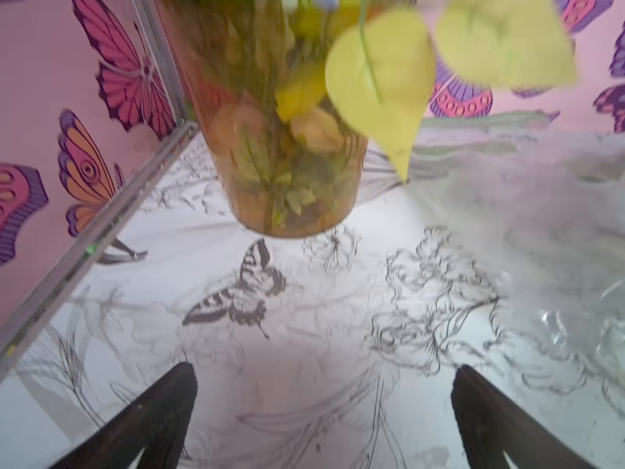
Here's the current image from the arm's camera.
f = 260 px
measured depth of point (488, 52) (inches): 3.2
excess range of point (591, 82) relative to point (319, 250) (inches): 4.8
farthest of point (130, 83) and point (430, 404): point (130, 83)
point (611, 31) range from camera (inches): 12.8
